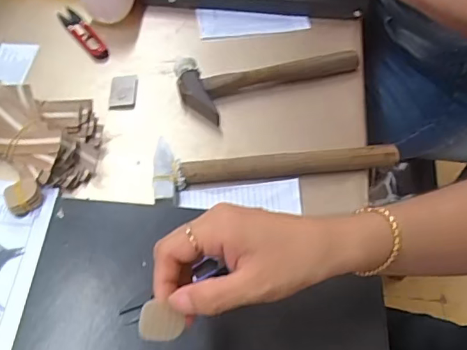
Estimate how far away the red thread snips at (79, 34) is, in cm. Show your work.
Edges: (61, 11), (106, 60)
Physical span across the view ≈ 8.7 cm
Span in pixels = √((106 - 61)² + (60 - 11)²) = 67 px
Focal length ≈ 480 px
Depth = focal length × physical span / span in pixels = 480 × 8.7 / 67 = 62.3 cm
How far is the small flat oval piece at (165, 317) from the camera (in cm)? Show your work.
Edges: (138, 321), (186, 321)
Physical span across the view ≈ 2.9 cm
Span in pixels = 186 - 138 = 48 px
Depth = focal length × physical span / span in pixels = 480 × 2.9 / 48 = 29.0 cm
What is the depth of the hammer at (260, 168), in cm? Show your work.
Edges: (154, 156), (399, 161)
Physical span across the view ≈ 25.5 cm
Span in pixels = √((399 - 154)² + (161 - 156)²) = 245 px
Depth = focal length × physical span / span in pixels = 480 × 25.5 / 245 = 50.0 cm
